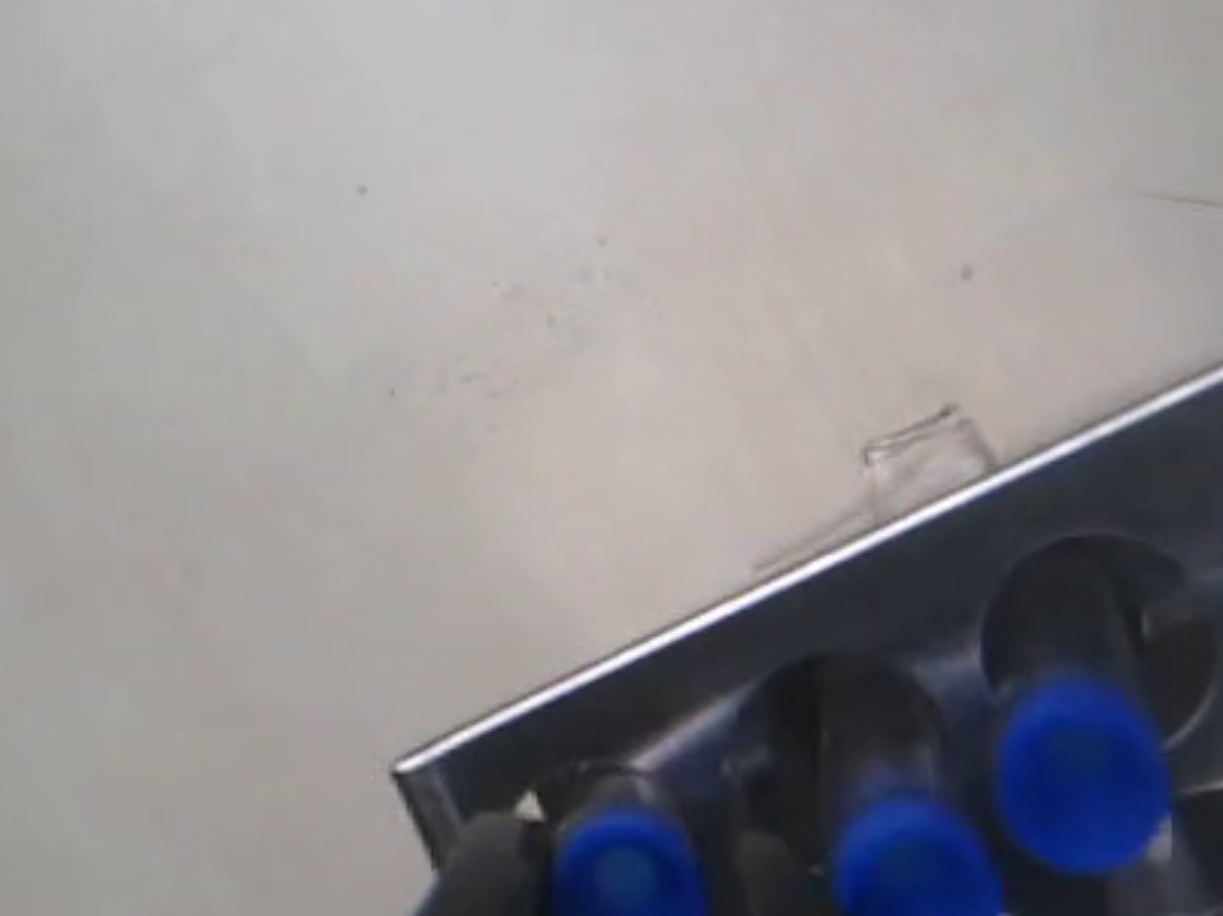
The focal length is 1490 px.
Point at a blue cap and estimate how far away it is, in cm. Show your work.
Position in the image: (1078, 753)
Endpoints: (1081, 677), (1081, 872)
Size in pixels = 872 - 677 = 195 px
True size ≈ 1.3 cm
Depth = focal length * true size / size in pixels = 1490 * 1.3 / 195 = 9.9 cm
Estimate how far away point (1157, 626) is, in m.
0.137
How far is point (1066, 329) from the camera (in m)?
0.220
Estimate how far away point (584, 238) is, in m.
0.233
